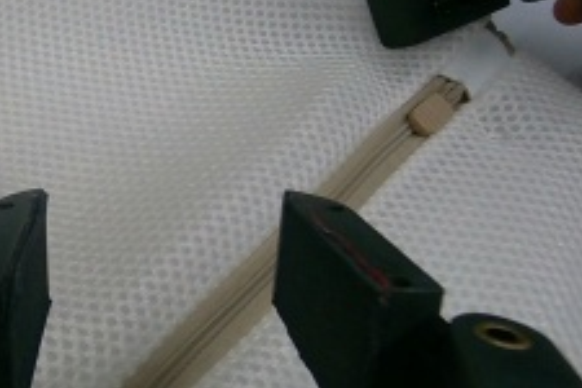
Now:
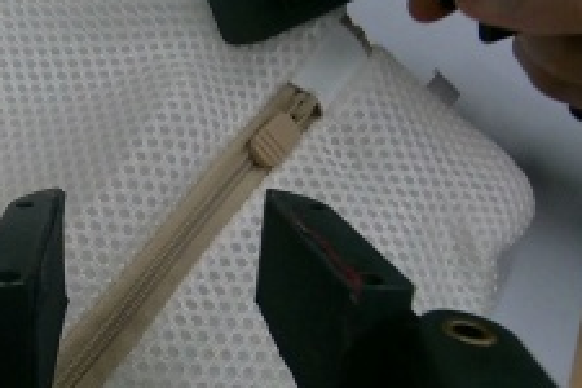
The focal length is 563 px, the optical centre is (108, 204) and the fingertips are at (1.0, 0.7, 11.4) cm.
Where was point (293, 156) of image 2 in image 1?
[447, 127]
